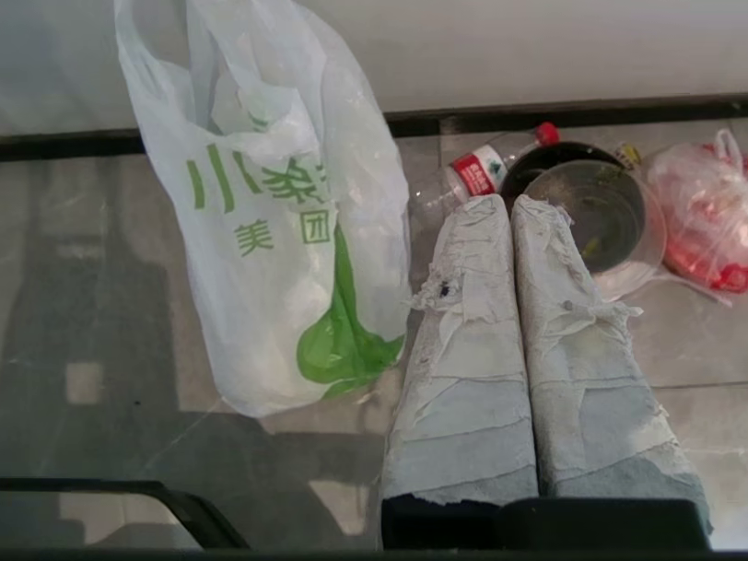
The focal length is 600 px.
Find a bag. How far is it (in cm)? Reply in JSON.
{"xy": [272, 148], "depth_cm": 46.0}
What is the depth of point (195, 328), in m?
0.715
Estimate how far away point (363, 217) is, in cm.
53.7
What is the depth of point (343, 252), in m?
0.560
